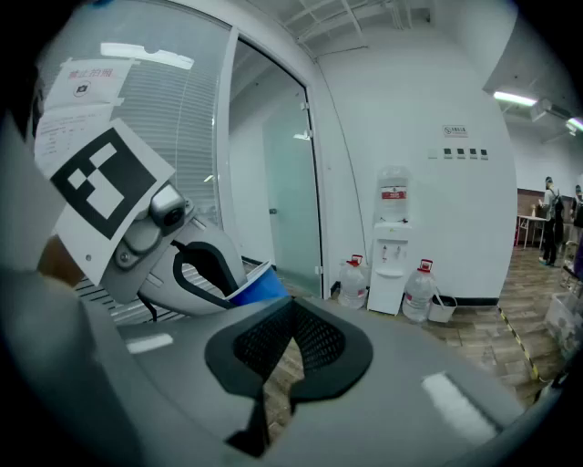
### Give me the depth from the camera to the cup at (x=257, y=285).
roughly 0.13 meters

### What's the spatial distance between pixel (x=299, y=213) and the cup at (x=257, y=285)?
roughly 1.44 meters

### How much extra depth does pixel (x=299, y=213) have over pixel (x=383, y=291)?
roughly 0.48 meters

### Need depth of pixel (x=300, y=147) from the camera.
roughly 1.34 meters

